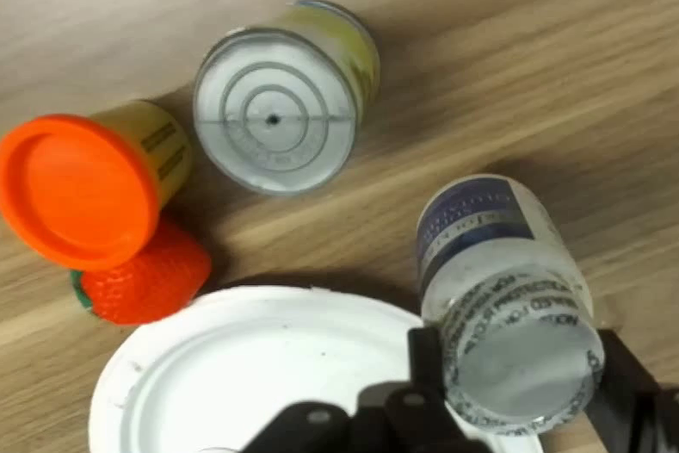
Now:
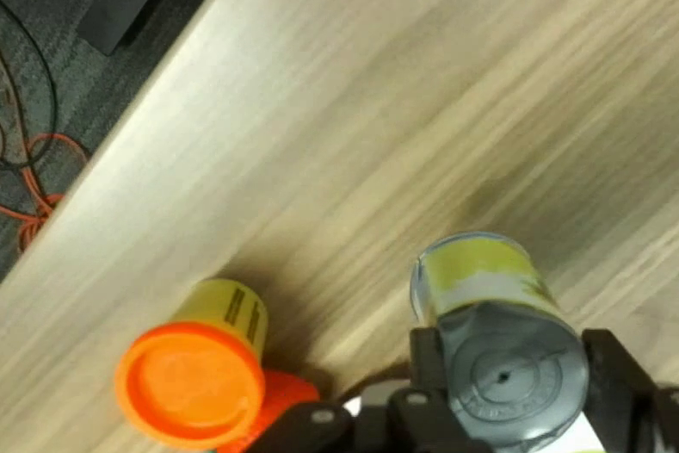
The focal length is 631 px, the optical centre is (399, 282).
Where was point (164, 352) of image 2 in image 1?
[62, 145]
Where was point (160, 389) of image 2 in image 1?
[42, 185]
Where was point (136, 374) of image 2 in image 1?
[22, 155]
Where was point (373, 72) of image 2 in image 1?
out of view
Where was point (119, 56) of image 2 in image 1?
out of view
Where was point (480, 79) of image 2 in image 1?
[502, 15]
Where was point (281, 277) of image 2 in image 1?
hidden
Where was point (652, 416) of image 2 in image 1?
on the gripper
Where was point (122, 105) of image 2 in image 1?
out of view
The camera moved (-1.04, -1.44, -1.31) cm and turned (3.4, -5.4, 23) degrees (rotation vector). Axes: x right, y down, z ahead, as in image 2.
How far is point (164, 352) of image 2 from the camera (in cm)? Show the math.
Same point in image 1: (62, 145)
Lens distortion: small
Corrected for the turn = (62, 145) rotated by (-3.4, 5.4, -23) degrees = (117, 311)
Parallax in x = 117 - 164 = -47 px
Pixels from centre = 117 - 399 = -282 px
Depth = (focal length × move right - pixels from centre × move ahead) / parallax = (631 × (-1.04) - (-282) × (-1.31)) / (-47) = (-656.24 - 369.42) / (-47) = -1025.66 / (-47) = 21.8 cm
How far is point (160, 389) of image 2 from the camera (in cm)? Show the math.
Same point in image 1: (42, 185)
Lens distortion: small
Corrected for the turn = (42, 185) rotated by (-3.4, 5.4, -23) degrees = (114, 354)
Parallax in x = 114 - 160 = -46 px
Pixels from centre = 114 - 399 = -285 px
Depth = (focal length × move right - pixels from centre × move ahead) / parallax = (631 × (-1.04) - (-285) × (-1.31)) / (-46) = (-656.24 - 373.35) / (-46) = -1029.59 / (-46) = 22.4 cm
